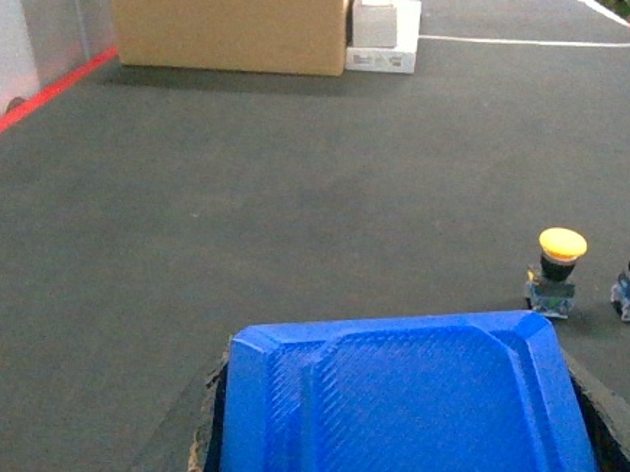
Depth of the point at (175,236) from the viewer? 65.8 centimetres.
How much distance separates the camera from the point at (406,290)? 57.1 centimetres.
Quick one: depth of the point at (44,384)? 47.3 centimetres.
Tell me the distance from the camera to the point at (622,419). 7.3 centimetres.
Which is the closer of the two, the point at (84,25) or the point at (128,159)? The point at (128,159).
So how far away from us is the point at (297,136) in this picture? 89.6 centimetres.
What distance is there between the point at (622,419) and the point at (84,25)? 134.3 centimetres.
